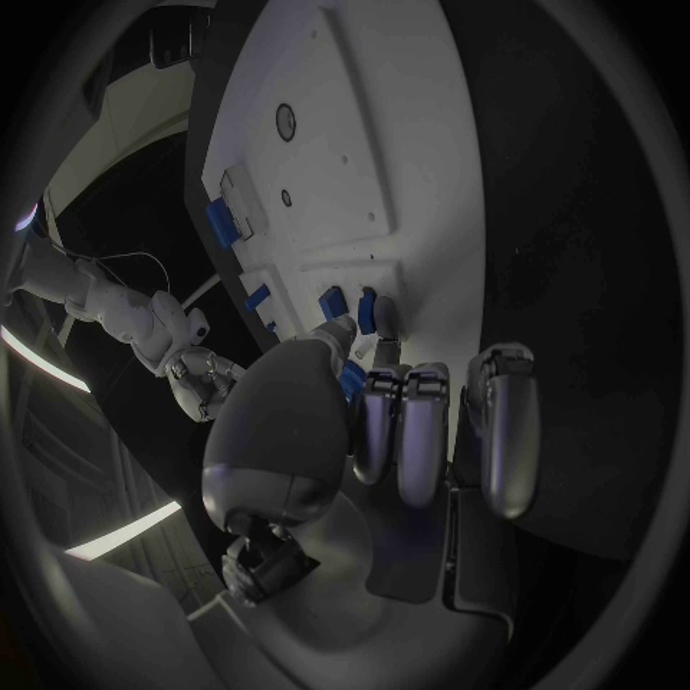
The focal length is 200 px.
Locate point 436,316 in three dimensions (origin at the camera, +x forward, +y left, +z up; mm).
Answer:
(117, -57, 15)

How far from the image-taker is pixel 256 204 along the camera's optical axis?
0.172 m

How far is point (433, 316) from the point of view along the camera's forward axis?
0.388 feet

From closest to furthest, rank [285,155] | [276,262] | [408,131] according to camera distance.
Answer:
[408,131]
[285,155]
[276,262]

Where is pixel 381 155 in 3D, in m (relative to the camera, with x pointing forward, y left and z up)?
(0.081, -0.018, 0.078)

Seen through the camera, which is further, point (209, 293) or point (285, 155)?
point (209, 293)

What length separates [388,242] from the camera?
0.111m

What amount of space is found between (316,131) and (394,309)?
101 mm

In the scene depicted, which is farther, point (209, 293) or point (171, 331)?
point (209, 293)

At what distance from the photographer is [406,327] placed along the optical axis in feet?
0.435

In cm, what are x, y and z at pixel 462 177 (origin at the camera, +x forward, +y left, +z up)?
(6.5, -5.1, 5.9)

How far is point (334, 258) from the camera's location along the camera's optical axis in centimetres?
15.3

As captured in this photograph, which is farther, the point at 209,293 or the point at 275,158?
the point at 209,293

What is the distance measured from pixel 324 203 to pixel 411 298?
0.077 meters

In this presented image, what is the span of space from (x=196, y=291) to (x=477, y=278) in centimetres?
149.3

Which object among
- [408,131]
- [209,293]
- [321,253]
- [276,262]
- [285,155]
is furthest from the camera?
[209,293]

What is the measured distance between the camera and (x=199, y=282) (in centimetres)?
107.3

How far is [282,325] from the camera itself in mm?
281

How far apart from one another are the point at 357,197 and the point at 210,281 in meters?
1.414

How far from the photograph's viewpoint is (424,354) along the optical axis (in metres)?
0.141

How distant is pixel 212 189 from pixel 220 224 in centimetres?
7.7

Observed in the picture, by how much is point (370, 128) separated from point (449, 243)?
61mm

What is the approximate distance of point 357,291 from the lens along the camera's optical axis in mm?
144
